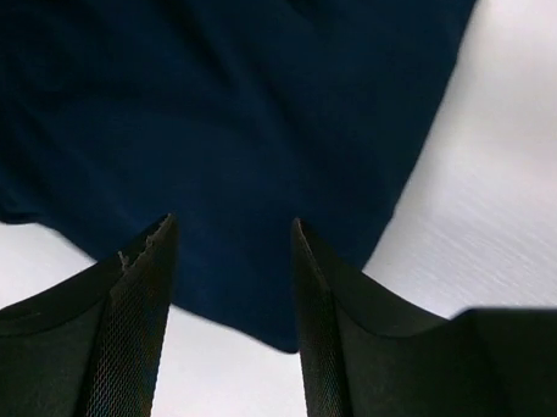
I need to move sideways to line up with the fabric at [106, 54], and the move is 2.1 inches to the left.
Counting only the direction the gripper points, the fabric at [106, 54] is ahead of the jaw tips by 3.1 inches.
